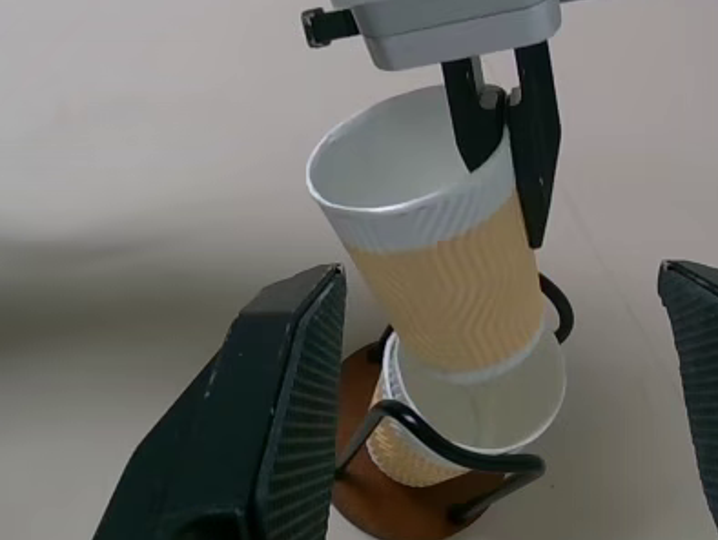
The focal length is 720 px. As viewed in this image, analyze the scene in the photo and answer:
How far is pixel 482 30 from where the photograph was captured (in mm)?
148

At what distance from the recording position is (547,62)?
0.661 feet

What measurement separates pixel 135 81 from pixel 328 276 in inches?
15.93

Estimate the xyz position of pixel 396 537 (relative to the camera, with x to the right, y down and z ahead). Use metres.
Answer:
(0.019, 0.127, 0.354)

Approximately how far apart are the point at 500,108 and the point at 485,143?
1.1 centimetres

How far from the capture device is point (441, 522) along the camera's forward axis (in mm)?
359

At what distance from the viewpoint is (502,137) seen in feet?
0.707

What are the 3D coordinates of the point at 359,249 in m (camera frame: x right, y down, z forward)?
(0.001, -0.007, 0.223)

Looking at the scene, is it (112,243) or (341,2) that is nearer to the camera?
(341,2)

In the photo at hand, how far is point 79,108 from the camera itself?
443mm

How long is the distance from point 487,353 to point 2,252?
273 millimetres

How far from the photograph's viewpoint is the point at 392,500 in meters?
0.360

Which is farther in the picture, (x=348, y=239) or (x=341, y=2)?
(x=348, y=239)

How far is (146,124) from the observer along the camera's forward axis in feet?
1.465

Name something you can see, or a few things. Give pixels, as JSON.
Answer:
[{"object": "like cup", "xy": [467, 415]}]

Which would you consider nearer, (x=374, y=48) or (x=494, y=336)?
(x=374, y=48)

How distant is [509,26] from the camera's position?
14.7 centimetres

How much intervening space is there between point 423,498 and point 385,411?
0.093 meters
